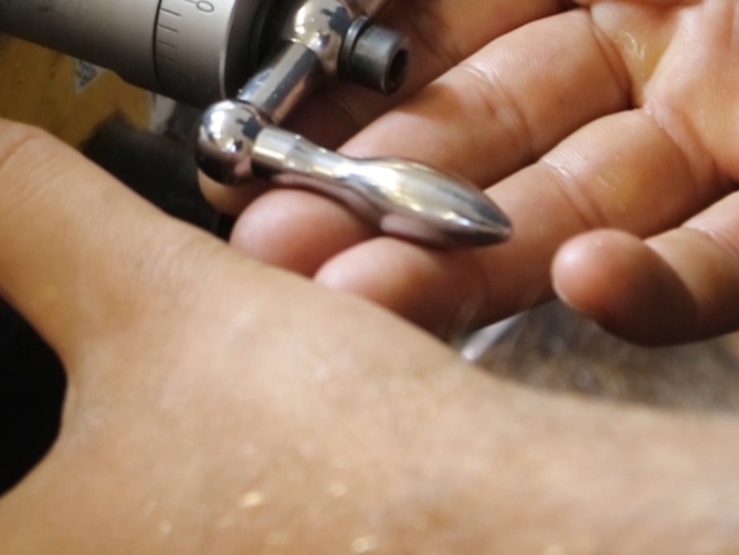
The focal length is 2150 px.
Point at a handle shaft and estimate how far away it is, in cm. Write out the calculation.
Position in the image: (387, 191)
Opposite edges: (253, 150), (510, 235)
Apparent span = sqrt((510 - 253)**2 + (235 - 150)**2) = 271 px
Physical span ~ 4.5 cm
Depth = focal length * physical span / apparent span = 2150 * 4.5 / 271 = 35.7 cm
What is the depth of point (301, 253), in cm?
36.2
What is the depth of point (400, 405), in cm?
32.3
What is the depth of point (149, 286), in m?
0.345
